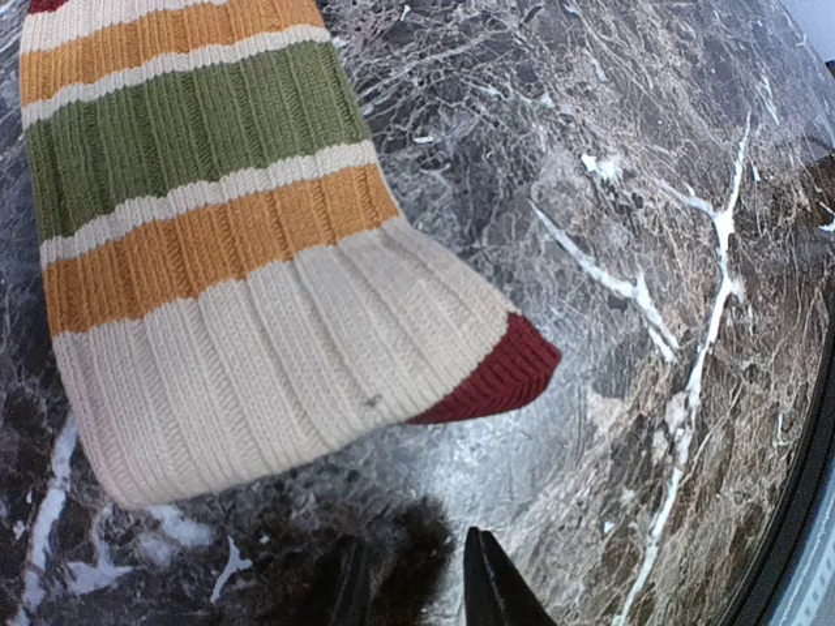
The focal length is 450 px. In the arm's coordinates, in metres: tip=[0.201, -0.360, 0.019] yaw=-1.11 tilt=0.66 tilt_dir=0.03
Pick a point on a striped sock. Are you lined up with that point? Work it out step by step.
Striped sock: pixel (253, 313)
Where the gripper would land, going straight down: (403, 535)
Offset right in the image ≈ -0.034 m
Offset up in the image ≈ 0.050 m
Image right, in the arm's axes = (cos(yaw), sin(yaw)) = (cos(-1.11), sin(-1.11)) = (0.445, -0.896)
Image up, in the arm's axes = (-sin(yaw), cos(yaw)) = (0.896, 0.445)
Move = offset right * image right + offset up * image up = -0.034 * (0.445, -0.896) + 0.050 * (0.896, 0.445) = (0.030, 0.053) m
Target = tip + move = (0.201, -0.360) + (0.030, 0.053) = (0.231, -0.307) m
Length of the move = sqrt(0.030^2 + 0.053^2) = 0.061 m
Lined up (within 0.02 m)? 0.061 >= 0.02, so no
